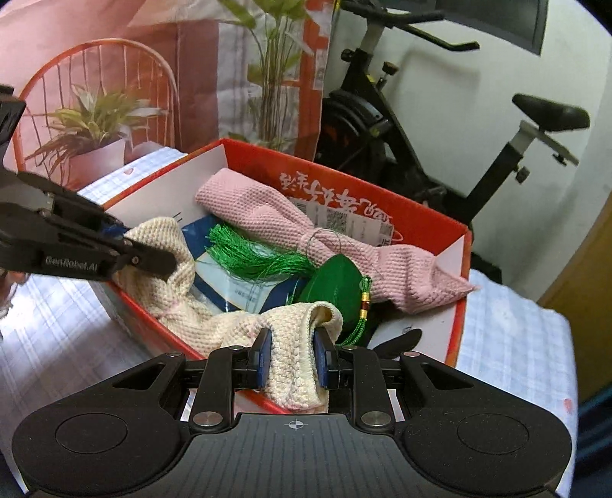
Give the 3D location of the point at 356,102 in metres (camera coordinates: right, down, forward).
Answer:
(0.221, -0.576, 0.858)

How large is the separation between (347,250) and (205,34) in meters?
0.63

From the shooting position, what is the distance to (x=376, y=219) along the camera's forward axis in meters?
0.28

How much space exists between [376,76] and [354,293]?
36.37 inches

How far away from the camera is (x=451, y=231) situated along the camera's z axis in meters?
0.25

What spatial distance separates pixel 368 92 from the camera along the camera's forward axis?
0.82 metres

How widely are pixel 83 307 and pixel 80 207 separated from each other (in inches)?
6.84

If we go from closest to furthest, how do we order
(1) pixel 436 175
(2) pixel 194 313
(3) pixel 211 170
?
(2) pixel 194 313 → (3) pixel 211 170 → (1) pixel 436 175

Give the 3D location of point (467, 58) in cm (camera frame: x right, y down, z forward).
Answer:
(64.4, -77.4, 68.8)

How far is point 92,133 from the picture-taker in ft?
1.50

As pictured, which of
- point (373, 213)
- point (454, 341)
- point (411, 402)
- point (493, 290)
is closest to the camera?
point (411, 402)

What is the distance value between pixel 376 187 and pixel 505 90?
3.124ft

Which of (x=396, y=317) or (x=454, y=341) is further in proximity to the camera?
(x=396, y=317)

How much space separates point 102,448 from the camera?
0.04 meters

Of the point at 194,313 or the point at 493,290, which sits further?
the point at 493,290

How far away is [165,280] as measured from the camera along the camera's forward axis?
19.3 cm

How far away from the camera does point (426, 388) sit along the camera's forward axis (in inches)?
2.52

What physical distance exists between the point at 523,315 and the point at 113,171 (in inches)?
33.86

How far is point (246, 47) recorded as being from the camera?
22.57 inches

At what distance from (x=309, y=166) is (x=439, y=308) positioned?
0.629 ft

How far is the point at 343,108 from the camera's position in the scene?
903mm

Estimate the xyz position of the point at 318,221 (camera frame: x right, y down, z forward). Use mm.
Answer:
(29, -53, 325)

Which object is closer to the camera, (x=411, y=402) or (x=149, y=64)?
(x=411, y=402)
